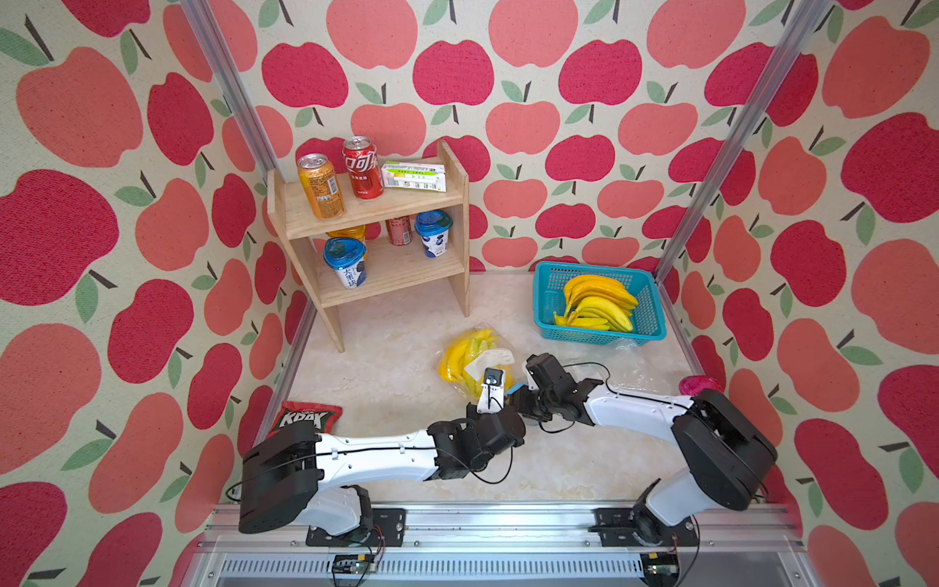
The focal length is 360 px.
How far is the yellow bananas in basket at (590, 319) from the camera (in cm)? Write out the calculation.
Endpoints: (553, 319), (626, 319)
True size ≈ 20.0 cm
Size in pixels = 626 − 553 = 73 px
Distance = focal length × true size ÷ size in pixels = 360 × 20.0 ÷ 73 = 98.6 cm
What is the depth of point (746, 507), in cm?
44.1
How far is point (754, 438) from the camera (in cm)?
47.4
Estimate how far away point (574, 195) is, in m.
1.057
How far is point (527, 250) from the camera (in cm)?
120.7
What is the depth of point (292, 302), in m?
1.109
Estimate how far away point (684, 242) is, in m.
1.131
